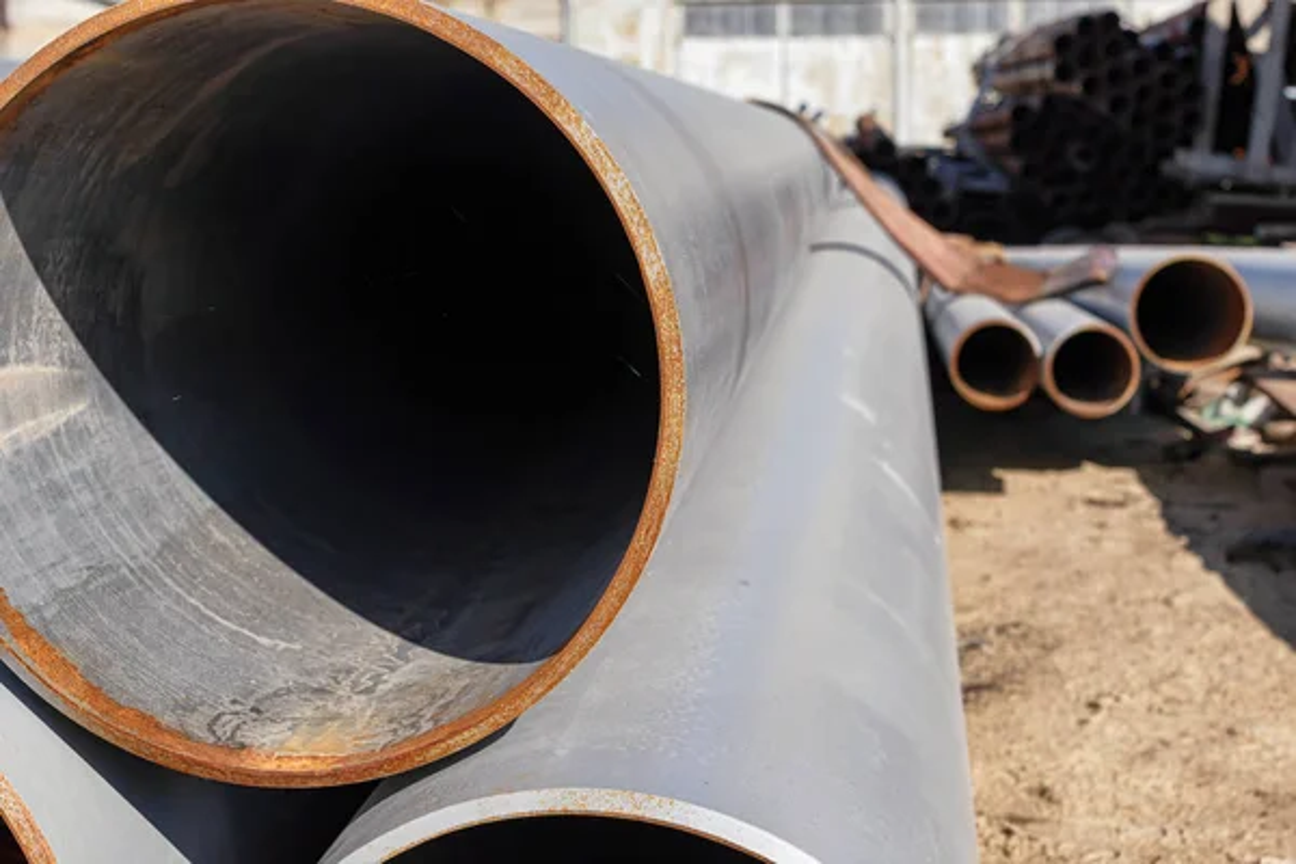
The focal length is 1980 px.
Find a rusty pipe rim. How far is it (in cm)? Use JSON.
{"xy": [1219, 316], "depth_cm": 350.4}
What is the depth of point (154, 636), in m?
1.99
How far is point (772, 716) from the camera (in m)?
1.95
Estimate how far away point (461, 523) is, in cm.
224.4
